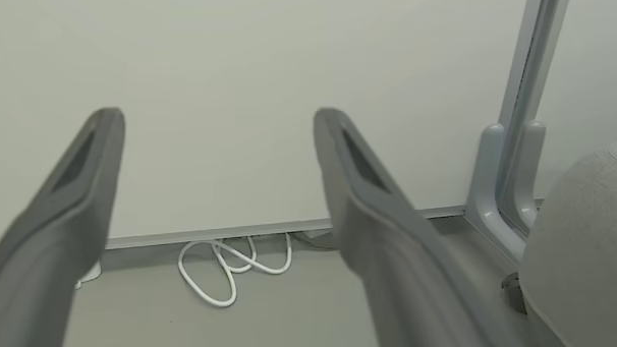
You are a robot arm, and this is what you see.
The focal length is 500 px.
Range to pixel (208,66)?
A: 45.4 cm
B: 107.6 cm
C: 69.9 cm
C
Let me check the distance from pixel (63,129) to pixel (390,131).
A: 162.2 cm
B: 110.7 cm
C: 51.6 cm
D: 75.6 cm
C
Which is the more distant of pixel (5,38) and pixel (124,220)?
A: pixel (5,38)
B: pixel (124,220)
B
How far is pixel (124,220) away from pixel (5,38)?
A: 18.0 cm
B: 33.6 cm
B
Judging by depth only, is pixel (390,131) nearer to the viewer than pixel (108,71)?
A: Yes
B: No
B
